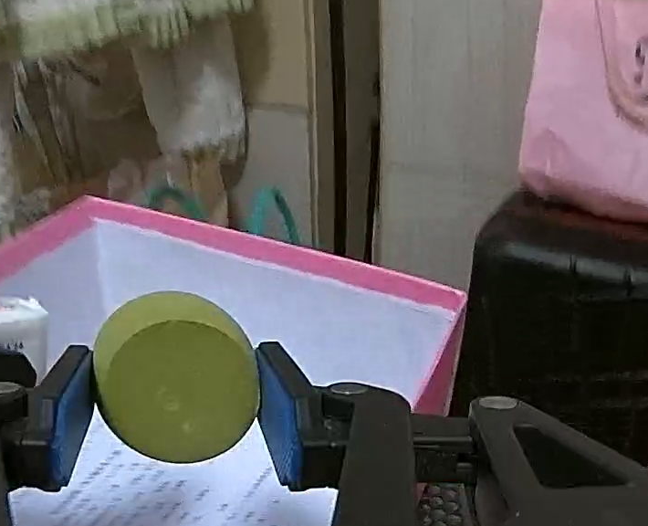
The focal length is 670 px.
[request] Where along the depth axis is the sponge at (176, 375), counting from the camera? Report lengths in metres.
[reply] 0.13
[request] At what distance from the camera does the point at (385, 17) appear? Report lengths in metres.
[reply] 0.97
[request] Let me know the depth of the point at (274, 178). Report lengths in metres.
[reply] 1.32
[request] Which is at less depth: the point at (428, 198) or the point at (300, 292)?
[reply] point at (300, 292)
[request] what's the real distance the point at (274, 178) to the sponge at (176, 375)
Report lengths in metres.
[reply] 1.20
